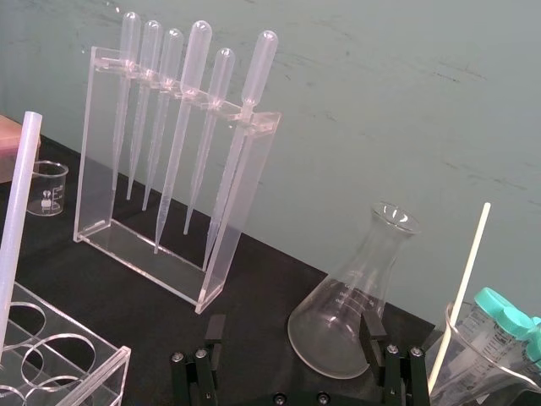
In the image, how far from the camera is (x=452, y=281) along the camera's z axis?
64.2cm

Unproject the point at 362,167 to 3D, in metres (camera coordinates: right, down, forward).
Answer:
(0.168, -0.077, 0.634)

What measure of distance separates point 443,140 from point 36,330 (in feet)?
1.994

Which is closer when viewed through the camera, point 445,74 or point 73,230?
point 73,230

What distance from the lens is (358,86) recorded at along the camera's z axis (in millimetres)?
590

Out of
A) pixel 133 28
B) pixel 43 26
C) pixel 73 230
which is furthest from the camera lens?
pixel 43 26

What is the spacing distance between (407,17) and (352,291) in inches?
18.98

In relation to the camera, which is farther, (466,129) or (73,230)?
(466,129)

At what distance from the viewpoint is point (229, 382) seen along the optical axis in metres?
0.257

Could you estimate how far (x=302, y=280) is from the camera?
39.7cm

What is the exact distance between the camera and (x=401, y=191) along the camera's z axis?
2.042 ft

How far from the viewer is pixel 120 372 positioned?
17.7 centimetres

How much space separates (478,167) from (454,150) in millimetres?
49

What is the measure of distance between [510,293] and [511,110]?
0.334 metres

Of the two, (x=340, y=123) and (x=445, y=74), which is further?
(x=340, y=123)

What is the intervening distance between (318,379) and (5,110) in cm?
109.5

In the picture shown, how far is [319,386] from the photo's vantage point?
27.8cm

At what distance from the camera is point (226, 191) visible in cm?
27.8

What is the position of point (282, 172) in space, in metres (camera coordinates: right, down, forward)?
(0.019, -0.075, 0.692)

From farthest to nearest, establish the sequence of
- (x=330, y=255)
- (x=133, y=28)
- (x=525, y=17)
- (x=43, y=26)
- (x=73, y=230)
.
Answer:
(x=43, y=26)
(x=330, y=255)
(x=525, y=17)
(x=73, y=230)
(x=133, y=28)

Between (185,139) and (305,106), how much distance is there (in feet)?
0.849

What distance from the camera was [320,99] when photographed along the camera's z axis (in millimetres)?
620

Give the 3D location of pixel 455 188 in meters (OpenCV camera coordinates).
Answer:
(0.323, -0.036, 0.590)
